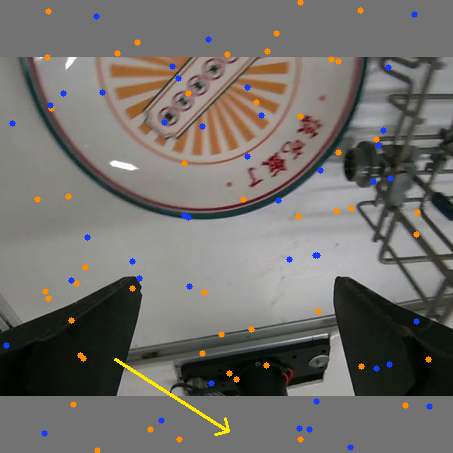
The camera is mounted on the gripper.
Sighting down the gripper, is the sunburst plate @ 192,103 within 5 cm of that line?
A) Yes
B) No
A) Yes
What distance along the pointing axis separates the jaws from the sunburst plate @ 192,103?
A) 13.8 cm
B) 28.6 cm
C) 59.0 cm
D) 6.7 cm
A) 13.8 cm
